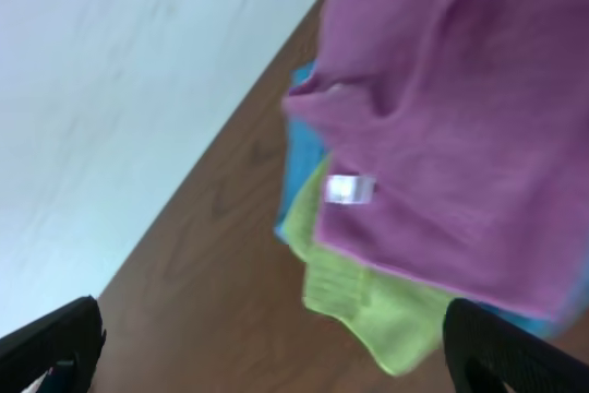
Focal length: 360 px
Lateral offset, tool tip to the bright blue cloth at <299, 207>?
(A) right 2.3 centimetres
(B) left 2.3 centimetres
(A)
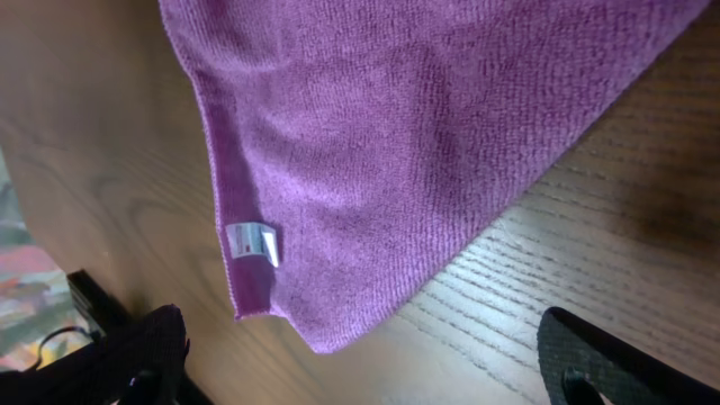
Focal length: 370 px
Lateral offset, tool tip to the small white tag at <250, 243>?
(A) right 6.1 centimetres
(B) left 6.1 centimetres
(B)
